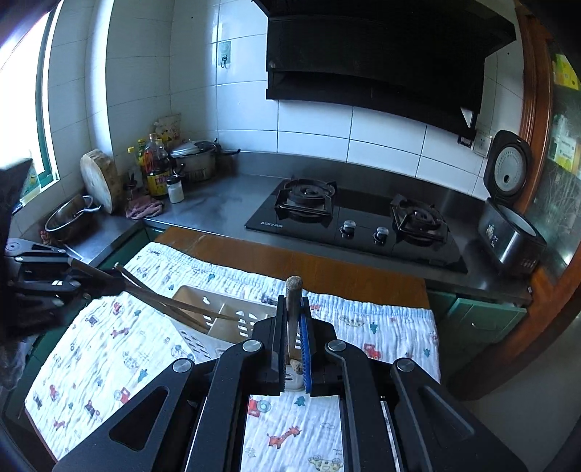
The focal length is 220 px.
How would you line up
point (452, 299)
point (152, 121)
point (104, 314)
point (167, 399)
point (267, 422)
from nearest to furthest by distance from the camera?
1. point (167, 399)
2. point (267, 422)
3. point (104, 314)
4. point (452, 299)
5. point (152, 121)

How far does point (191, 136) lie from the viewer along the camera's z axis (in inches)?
41.49

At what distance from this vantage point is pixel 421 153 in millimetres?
793

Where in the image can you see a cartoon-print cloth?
(108,348)

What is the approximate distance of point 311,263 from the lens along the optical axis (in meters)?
0.554

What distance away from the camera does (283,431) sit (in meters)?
0.244

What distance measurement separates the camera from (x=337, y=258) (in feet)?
1.972

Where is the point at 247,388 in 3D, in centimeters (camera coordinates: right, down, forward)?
(-1.4, 4.5, 6.1)

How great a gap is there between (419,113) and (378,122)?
0.625 ft

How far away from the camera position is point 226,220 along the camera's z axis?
725 millimetres

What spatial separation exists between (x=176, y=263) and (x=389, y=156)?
91.5 centimetres

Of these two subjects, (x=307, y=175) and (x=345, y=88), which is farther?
(x=307, y=175)

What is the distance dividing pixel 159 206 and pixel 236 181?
38.6 centimetres

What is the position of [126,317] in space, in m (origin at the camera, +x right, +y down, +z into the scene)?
(-0.361, 0.155, 0.380)

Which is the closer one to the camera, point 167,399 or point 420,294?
point 167,399

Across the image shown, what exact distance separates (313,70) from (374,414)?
37.26 inches

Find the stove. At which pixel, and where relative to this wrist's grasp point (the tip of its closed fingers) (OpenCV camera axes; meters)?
[348,221], offset (0.184, -0.117, 0.556)

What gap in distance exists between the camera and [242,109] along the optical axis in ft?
2.973

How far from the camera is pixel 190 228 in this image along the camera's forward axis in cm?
66.5
